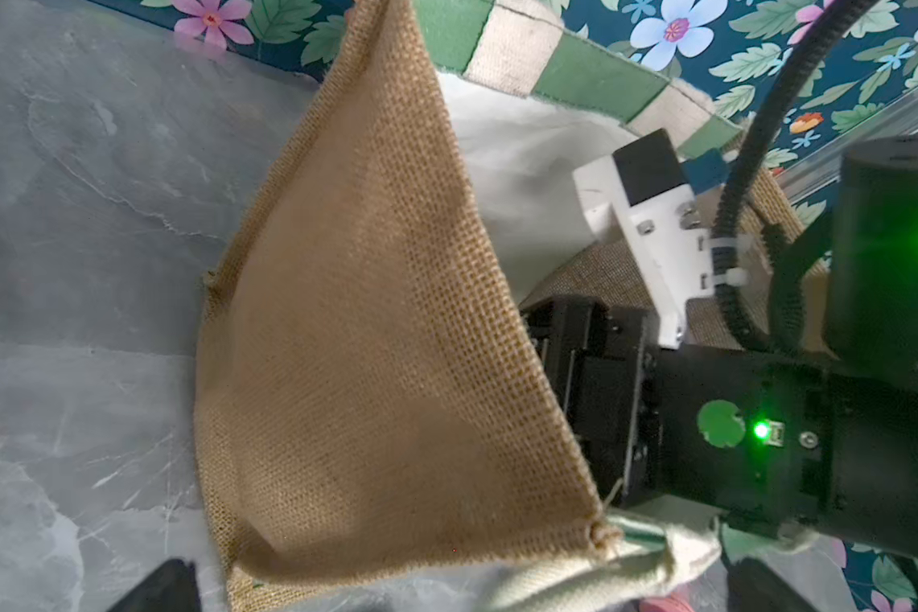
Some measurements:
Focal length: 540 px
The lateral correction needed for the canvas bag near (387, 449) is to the left.
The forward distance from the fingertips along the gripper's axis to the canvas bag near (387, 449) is 6.3 cm.
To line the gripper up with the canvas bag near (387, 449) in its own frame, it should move 2.6 cm left and 3.0 cm down.
